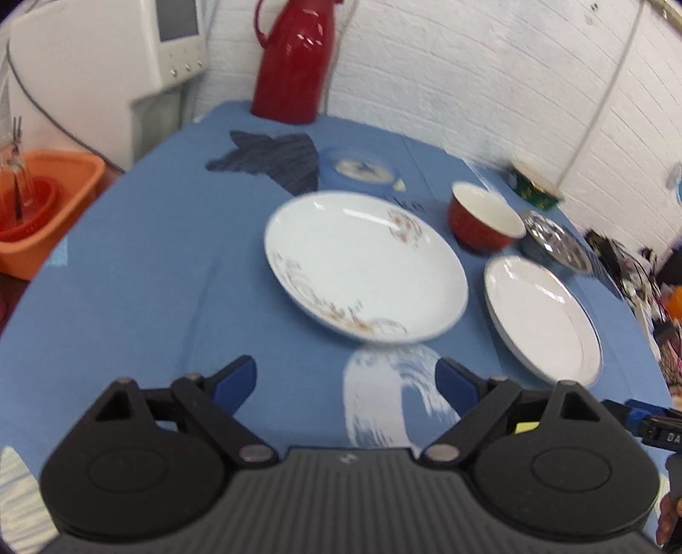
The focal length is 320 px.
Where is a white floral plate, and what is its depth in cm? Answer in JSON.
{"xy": [356, 260], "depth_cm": 29.6}
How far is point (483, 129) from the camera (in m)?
0.651
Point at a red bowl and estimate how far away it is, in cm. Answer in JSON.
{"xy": [479, 231], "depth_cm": 33.7}
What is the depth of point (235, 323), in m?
0.216
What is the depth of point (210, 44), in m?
0.488
